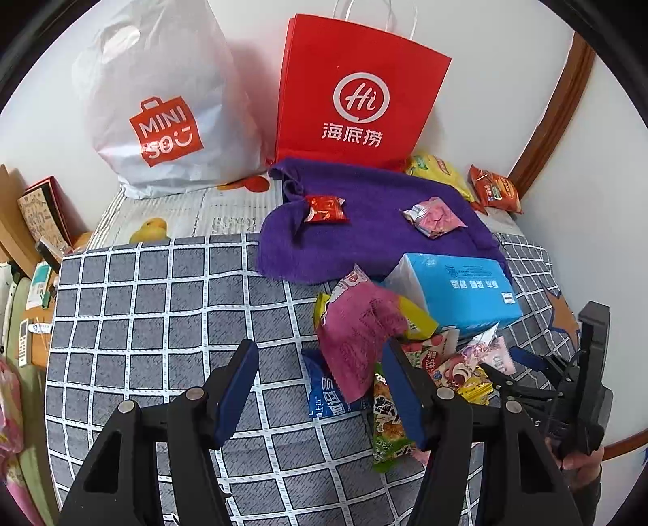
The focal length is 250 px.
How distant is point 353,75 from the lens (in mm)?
252

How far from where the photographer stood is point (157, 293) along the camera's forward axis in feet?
0.72

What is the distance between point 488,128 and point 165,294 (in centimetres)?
72.1

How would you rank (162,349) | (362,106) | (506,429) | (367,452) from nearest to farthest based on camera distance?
(506,429) < (367,452) < (162,349) < (362,106)

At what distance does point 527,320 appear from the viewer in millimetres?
291

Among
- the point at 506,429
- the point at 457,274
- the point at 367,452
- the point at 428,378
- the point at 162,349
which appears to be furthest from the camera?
the point at 457,274

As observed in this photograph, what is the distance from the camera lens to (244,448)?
157 mm

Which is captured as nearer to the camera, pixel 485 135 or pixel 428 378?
pixel 428 378

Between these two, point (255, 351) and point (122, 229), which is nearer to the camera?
point (255, 351)

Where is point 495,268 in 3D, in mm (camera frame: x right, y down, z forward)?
(221, -16, 255)

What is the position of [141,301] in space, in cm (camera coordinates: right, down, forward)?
(-18.4, 2.1, 20.9)

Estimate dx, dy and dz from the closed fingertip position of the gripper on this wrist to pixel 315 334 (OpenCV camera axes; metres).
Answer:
(-0.003, 0.015, 0.099)

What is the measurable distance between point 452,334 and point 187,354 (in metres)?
0.24

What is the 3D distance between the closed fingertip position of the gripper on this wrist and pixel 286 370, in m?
0.09

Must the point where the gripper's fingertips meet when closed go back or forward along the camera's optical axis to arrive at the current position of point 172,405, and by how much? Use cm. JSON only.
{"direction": "back", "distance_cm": 6.7}

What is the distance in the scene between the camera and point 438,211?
0.32m

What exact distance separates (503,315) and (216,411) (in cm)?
27.7

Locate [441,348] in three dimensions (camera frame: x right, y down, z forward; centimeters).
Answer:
(10.9, 6.0, 19.7)

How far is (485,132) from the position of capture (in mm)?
429

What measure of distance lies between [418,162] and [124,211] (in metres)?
0.52

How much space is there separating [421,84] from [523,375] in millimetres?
436

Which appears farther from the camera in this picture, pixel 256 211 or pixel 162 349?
pixel 256 211

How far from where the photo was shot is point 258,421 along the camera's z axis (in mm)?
174

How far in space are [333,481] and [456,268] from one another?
23.3 cm

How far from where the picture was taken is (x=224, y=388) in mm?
76

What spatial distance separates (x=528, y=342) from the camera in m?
0.27

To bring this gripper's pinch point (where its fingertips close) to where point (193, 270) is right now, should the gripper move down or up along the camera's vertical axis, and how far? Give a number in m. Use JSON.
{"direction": "up", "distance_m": 0.046}
